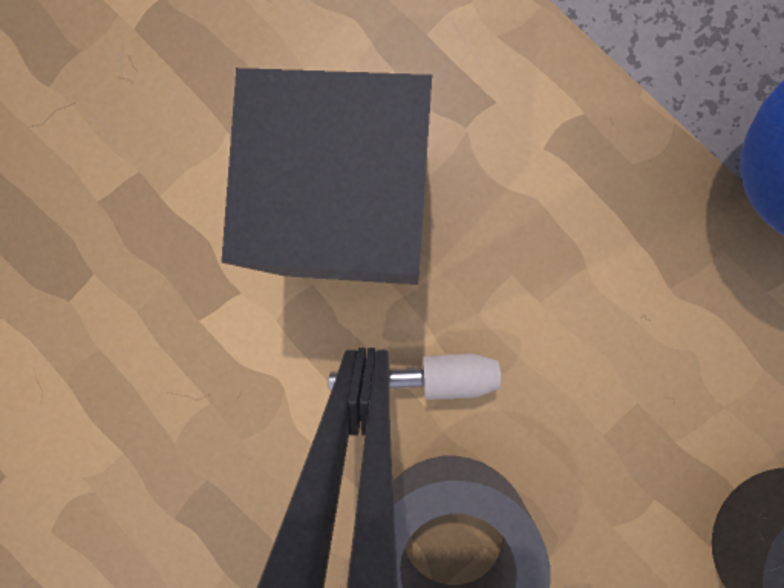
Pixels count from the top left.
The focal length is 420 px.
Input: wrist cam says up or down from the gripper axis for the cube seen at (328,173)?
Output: Up.
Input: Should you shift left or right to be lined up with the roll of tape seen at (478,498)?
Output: Right.
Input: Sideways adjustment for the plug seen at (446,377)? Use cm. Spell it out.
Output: Right two centimetres.
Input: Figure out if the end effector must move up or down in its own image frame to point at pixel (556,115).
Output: Up.
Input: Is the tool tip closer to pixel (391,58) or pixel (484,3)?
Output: Pixel (391,58).
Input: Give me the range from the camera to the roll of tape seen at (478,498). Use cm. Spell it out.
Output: Eleven centimetres.
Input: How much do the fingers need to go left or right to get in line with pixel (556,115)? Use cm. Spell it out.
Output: Right six centimetres.
